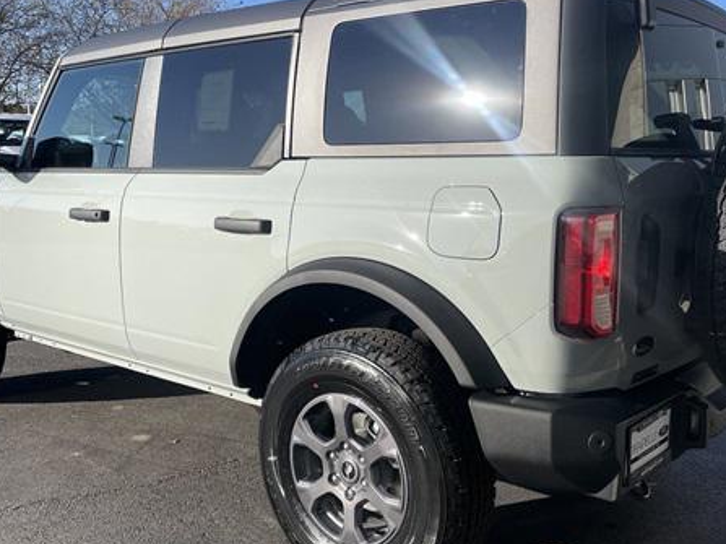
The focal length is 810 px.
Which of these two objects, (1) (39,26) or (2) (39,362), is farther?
(1) (39,26)

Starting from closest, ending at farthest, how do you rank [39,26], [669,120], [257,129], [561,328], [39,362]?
[561,328], [669,120], [257,129], [39,362], [39,26]

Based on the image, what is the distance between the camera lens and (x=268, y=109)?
10.6ft

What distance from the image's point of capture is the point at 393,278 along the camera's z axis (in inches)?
103

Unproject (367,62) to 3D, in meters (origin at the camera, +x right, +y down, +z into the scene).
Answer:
(0.02, -0.76, 2.93)

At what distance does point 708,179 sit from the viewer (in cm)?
276

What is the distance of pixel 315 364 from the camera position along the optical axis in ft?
9.13

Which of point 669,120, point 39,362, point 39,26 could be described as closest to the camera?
point 669,120

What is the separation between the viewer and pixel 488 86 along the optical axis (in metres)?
2.58

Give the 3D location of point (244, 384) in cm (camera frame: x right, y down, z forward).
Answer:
(-48, 46, 330)

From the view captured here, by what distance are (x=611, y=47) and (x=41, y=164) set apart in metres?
3.04

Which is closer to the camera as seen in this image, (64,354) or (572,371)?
(572,371)

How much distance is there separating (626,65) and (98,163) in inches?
99.8

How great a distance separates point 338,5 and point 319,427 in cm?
157

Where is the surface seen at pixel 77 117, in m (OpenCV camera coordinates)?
(-1.45, -0.78, 4.12)

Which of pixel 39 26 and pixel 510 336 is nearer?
pixel 510 336

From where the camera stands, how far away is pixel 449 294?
8.36 feet

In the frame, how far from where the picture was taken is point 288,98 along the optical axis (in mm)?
3156

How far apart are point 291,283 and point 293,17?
109 centimetres

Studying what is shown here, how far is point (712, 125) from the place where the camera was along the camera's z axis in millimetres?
3010

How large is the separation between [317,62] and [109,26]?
23.0 m

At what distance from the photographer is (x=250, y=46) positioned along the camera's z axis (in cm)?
334

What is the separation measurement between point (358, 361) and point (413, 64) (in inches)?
40.8
